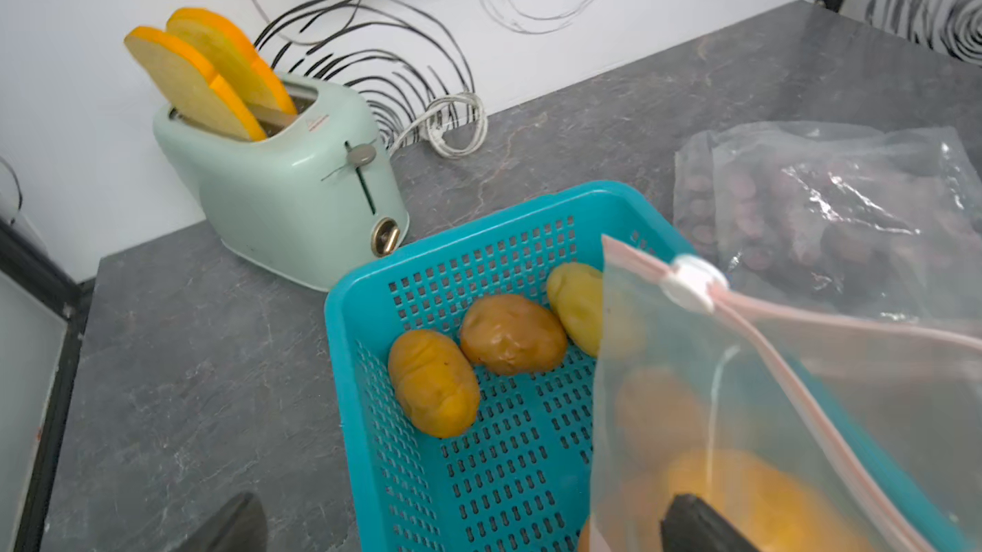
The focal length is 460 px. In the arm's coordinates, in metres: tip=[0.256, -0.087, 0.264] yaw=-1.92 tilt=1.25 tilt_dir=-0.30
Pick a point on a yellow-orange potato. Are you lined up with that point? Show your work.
Yellow-orange potato: at (514, 337)
Where the gripper would land if it went straight down: below the picture
Gap right in the picture ~ 0.012 m
Gap up in the picture ~ 0.187 m
Picture right, in the arm's axes = (cos(yaw), sin(yaw)) = (cos(-1.92), sin(-1.92)) = (-0.342, -0.940)
Picture up, in the arm's axes = (-sin(yaw), cos(yaw)) = (0.940, -0.342)
Move = gap right * picture right + gap up * picture up = 0.012 * (-0.342, -0.940) + 0.187 * (0.940, -0.342) = (0.172, -0.075) m
Target = tip + move = (0.256, -0.087) + (0.172, -0.075) = (0.428, -0.162) m
Length of the move = sqrt(0.172**2 + (-0.075)**2) = 0.188 m
Lined up (within 0.02 m)? 0.188 >= 0.02, so no
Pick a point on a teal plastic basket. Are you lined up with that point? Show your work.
Teal plastic basket: at (472, 509)
Where the gripper would land if it went straight down: below the picture
Gap right in the picture ~ -0.031 m
Gap up in the picture ~ 0.092 m
Picture right, in the arm's axes = (cos(yaw), sin(yaw)) = (cos(-1.92), sin(-1.92)) = (-0.342, -0.940)
Picture up, in the arm's axes = (-sin(yaw), cos(yaw)) = (0.940, -0.342)
Move = gap right * picture right + gap up * picture up = -0.031 * (-0.342, -0.940) + 0.092 * (0.940, -0.342) = (0.097, -0.002) m
Target = tip + move = (0.256, -0.087) + (0.097, -0.002) = (0.353, -0.089) m
Length of the move = sqrt(0.097**2 + (-0.002)**2) = 0.097 m
Lined up (within 0.02 m)? 0.097 >= 0.02, so no
